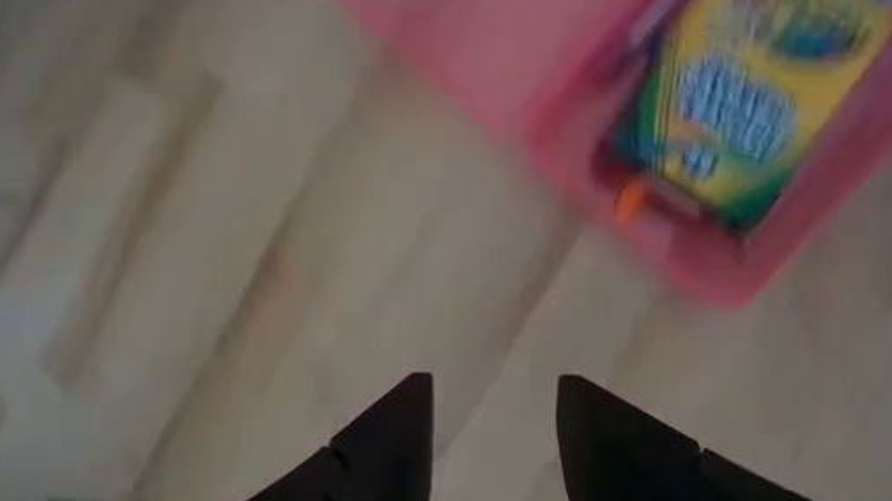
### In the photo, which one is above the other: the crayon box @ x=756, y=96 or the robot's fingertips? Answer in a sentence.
The crayon box @ x=756, y=96 appears above the robot's fingertips in the photo.

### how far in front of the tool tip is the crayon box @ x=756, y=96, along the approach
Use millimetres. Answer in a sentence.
For the fingertips to be even with the crayon box @ x=756, y=96, the arm must advance 158 mm.

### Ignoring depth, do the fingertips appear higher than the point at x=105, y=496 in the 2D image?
Yes.

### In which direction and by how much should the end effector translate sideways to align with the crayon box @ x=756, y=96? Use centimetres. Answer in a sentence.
To line the gripper up with the crayon box @ x=756, y=96, it needs to move 11.9 cm to the right.

